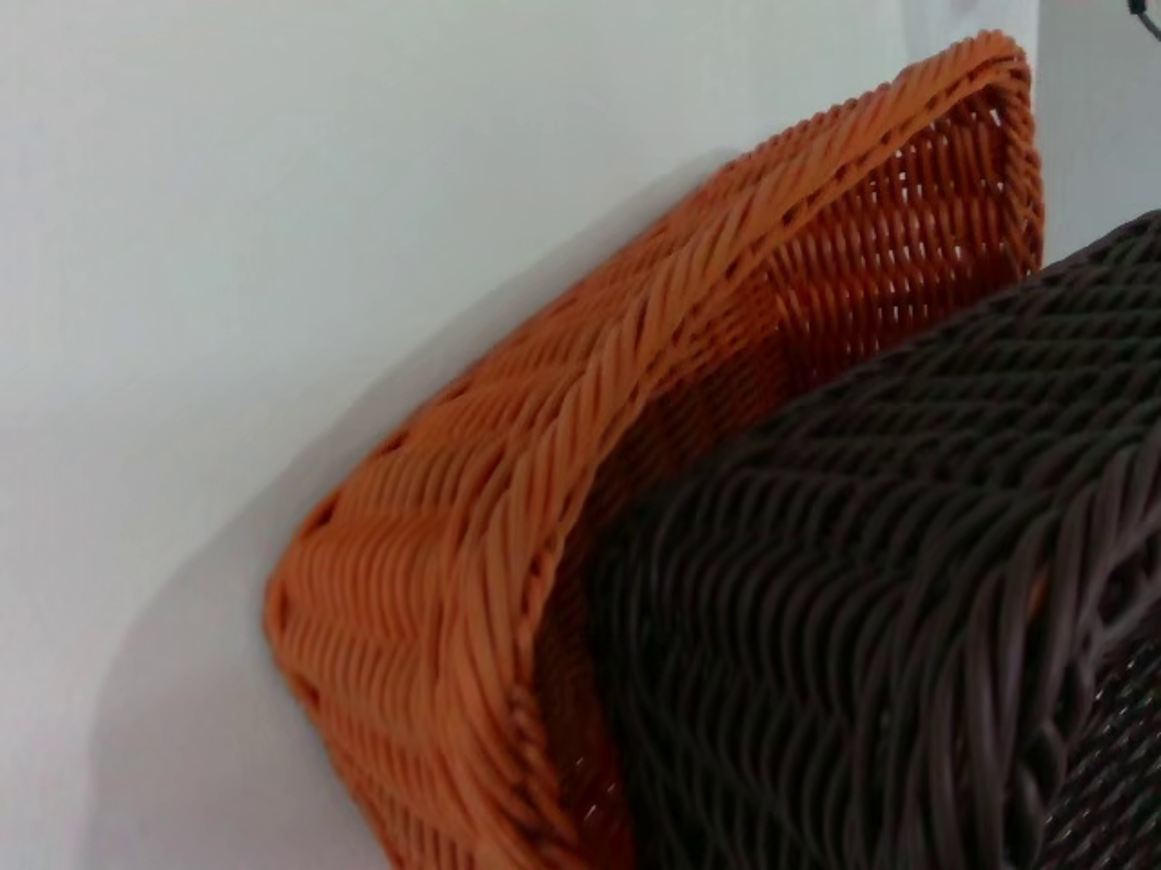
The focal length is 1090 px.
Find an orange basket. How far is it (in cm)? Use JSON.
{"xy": [429, 620], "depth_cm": 17.5}
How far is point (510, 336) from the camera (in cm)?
28.9
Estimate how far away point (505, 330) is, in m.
0.294
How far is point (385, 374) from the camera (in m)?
0.262
